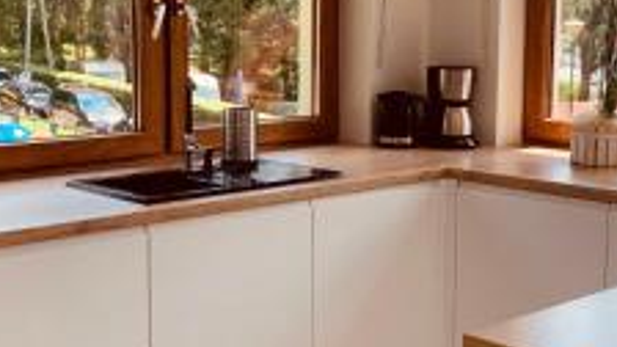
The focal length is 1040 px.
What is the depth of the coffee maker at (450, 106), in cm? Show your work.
Edges: (449, 64), (451, 148)
Physical span: about 30.3 cm
Apparent span = sqrt((451 - 449)^2 + (148 - 64)^2) = 84 px
Depth = focal length * physical span / apparent span = 1040 * 30.3 / 84 = 375.1 cm
